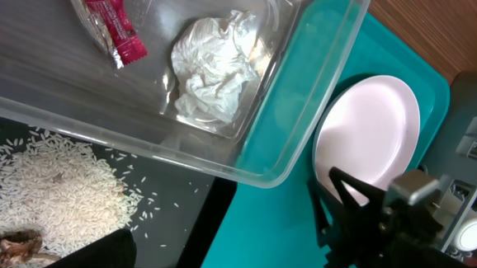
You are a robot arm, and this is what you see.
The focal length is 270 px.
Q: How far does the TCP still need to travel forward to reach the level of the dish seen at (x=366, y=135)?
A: The along-axis distance from the fingertips to the dish seen at (x=366, y=135) works out to 28.2 cm.
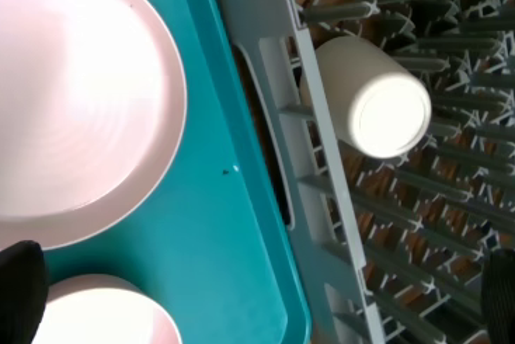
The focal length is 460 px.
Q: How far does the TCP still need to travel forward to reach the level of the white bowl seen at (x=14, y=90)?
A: The along-axis distance from the fingertips to the white bowl seen at (x=14, y=90) works out to 18.9 cm.
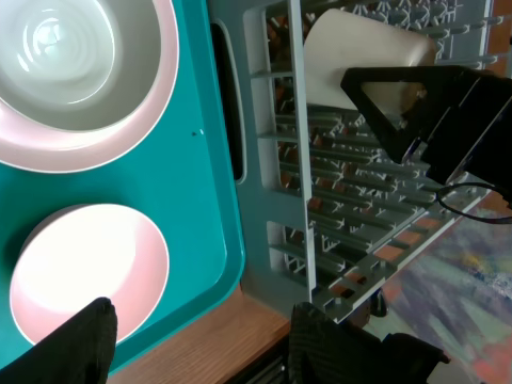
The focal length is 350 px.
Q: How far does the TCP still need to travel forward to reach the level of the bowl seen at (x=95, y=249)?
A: The along-axis distance from the fingertips to the bowl seen at (x=95, y=249) works out to 17.5 cm.
